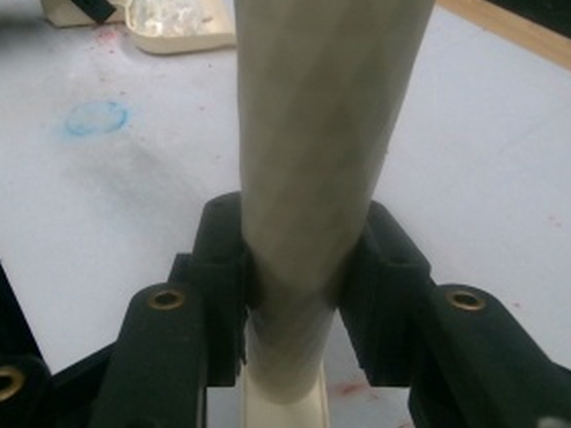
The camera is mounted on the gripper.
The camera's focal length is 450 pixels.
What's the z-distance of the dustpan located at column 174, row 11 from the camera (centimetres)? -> 41.4
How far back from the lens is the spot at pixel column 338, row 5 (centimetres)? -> 5.0
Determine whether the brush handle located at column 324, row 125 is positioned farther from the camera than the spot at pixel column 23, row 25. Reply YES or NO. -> NO
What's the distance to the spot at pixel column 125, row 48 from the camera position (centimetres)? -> 41.5
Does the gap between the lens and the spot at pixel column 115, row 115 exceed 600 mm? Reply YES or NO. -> NO
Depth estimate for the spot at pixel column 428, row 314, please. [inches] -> 2.9
